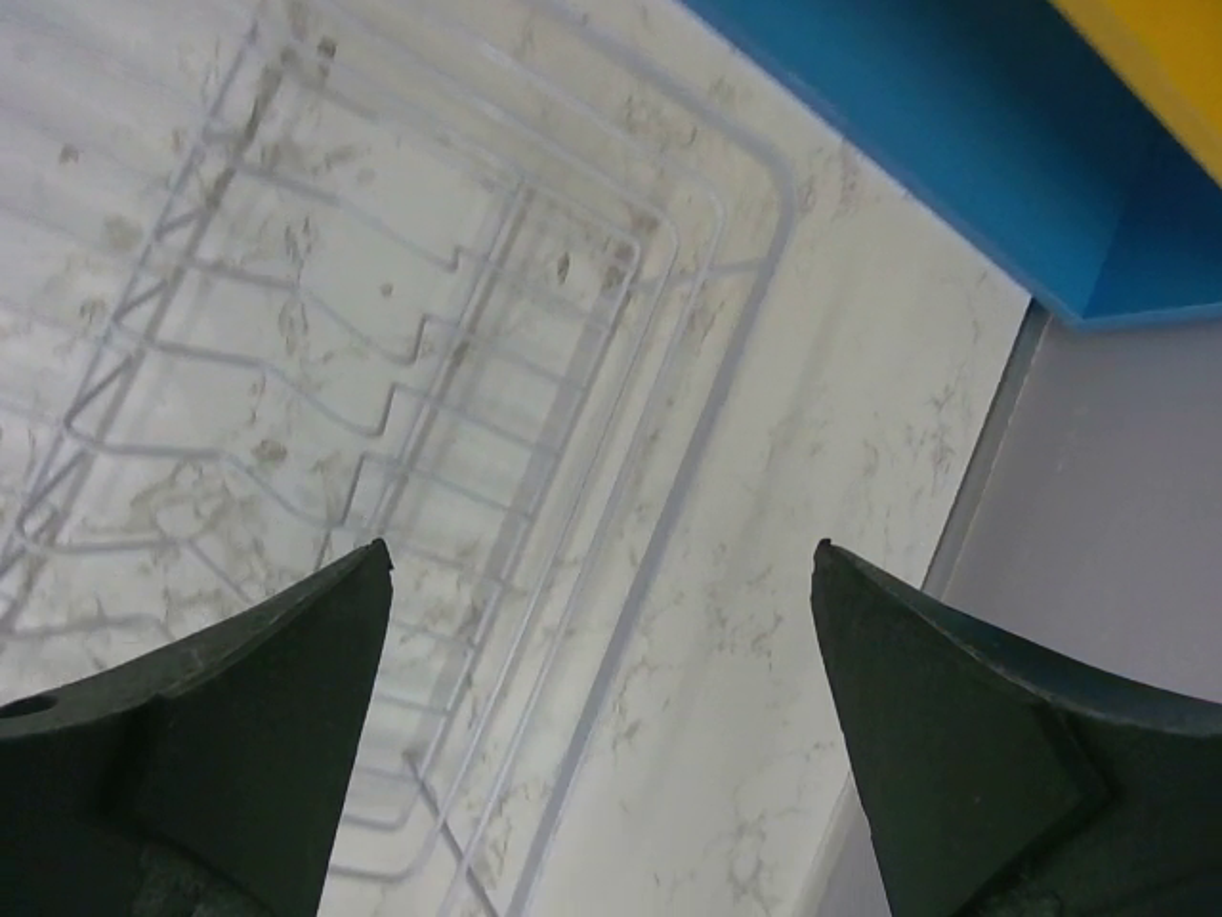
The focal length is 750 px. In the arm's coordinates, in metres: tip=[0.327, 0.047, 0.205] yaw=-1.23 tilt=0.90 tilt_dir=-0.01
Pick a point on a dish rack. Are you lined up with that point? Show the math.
Dish rack: at (405, 272)
Going straight down, the gripper lands at: (427, 493)
Gap right in the image ≈ -0.009 m
Gap up in the image ≈ 0.095 m
Image right, in the arm's axes = (cos(yaw), sin(yaw)) = (cos(-1.23), sin(-1.23)) = (0.334, -0.942)
Image up, in the arm's axes = (-sin(yaw), cos(yaw)) = (0.942, 0.334)
Move = gap right × image right + gap up × image up = -0.009 × (0.334, -0.942) + 0.095 × (0.942, 0.334) = (0.086, 0.040) m
Target = tip + move = (0.327, 0.047) + (0.086, 0.040) = (0.413, 0.087) m
Length of the move = √(0.086² + 0.040²) = 0.095 m
Lined up (within 0.02 m)? 0.095 ≥ 0.02, so no
